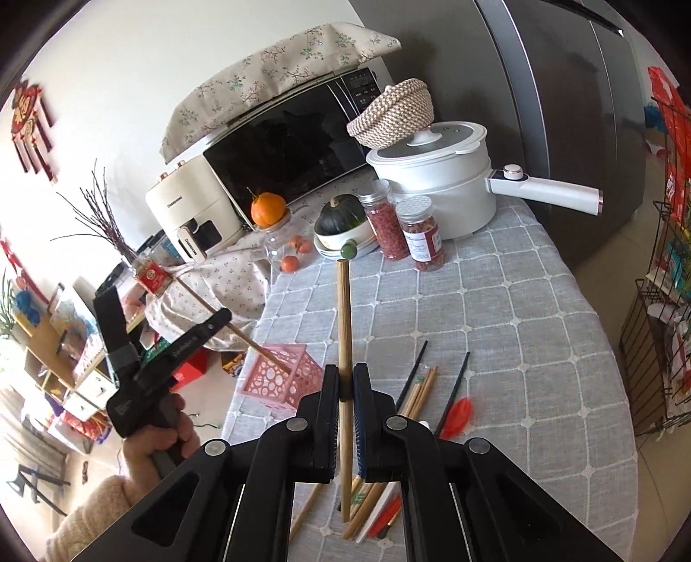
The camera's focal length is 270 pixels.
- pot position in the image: (436, 190)
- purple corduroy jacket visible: No
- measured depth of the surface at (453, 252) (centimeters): 44.3
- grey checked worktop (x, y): (510, 311)
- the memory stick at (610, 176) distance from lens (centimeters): Memory stick not found
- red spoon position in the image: (458, 411)
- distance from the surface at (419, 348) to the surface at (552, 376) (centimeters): 18.6
